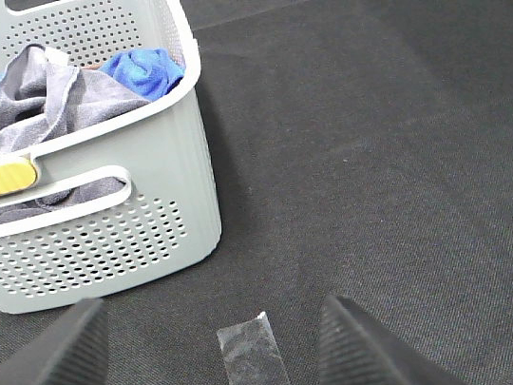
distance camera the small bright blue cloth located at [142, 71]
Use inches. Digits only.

20.1

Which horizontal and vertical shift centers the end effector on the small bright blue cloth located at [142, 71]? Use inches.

2.7 left, 1.1 up

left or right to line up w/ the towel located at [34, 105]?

left

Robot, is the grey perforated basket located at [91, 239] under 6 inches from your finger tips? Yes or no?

No

